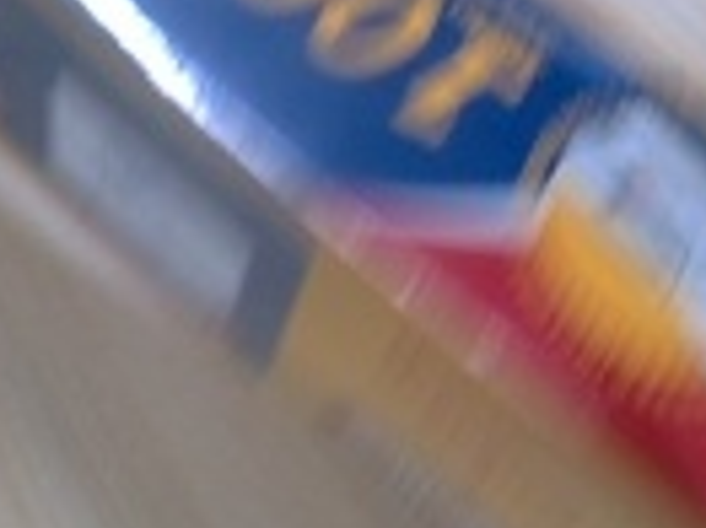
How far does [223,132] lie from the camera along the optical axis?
0.446ft

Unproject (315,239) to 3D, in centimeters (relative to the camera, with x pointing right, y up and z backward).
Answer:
(-0.5, 0.3, -13.6)

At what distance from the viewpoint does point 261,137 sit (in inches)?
5.35

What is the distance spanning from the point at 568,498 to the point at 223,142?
56mm

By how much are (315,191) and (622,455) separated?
0.043 meters

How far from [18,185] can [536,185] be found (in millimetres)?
168

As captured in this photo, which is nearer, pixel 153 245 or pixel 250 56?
pixel 250 56

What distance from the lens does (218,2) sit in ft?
0.465

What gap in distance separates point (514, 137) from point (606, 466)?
0.038 metres

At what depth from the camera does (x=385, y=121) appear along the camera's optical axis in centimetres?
13.8

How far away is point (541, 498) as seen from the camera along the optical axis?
5.60 inches

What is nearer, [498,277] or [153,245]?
[498,277]

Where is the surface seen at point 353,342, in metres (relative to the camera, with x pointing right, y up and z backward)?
(0.000, -0.009, -0.146)

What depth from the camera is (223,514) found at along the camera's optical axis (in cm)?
23.0

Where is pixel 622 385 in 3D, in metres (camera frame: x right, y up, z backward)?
(0.028, -0.013, -0.132)

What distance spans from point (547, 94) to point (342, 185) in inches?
1.08

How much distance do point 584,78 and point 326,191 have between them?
0.035 m

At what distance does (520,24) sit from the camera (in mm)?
145

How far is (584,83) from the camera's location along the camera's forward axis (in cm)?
14.3

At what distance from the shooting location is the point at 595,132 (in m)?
0.141
